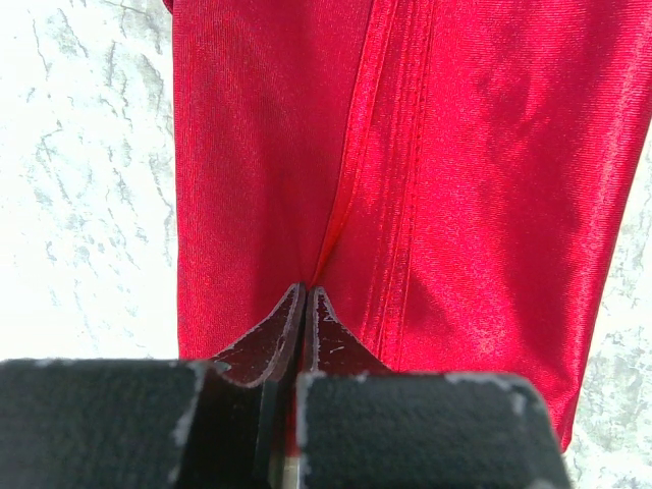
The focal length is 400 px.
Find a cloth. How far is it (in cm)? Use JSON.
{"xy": [422, 158], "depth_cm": 13.2}
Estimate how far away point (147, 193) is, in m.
0.147
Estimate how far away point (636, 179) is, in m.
0.141
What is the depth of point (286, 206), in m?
0.141
